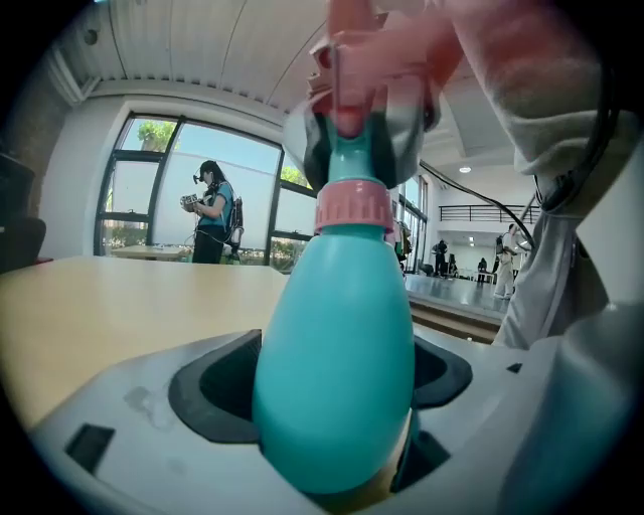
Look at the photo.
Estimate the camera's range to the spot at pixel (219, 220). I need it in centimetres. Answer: Looks like 113.0 cm.
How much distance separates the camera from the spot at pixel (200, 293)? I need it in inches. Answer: I'd say 12.7 in.
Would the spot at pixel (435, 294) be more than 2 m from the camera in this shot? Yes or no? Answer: yes
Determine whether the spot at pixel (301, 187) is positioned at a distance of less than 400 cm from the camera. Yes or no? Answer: yes
